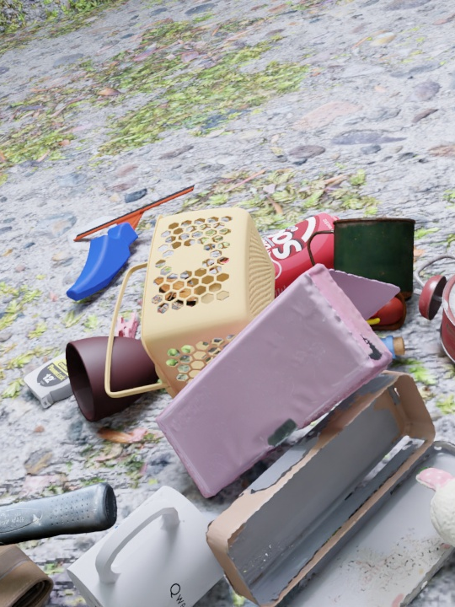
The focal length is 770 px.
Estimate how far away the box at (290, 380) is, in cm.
64.7
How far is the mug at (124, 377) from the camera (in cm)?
83.4
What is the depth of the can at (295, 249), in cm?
88.9
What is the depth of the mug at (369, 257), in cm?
81.7
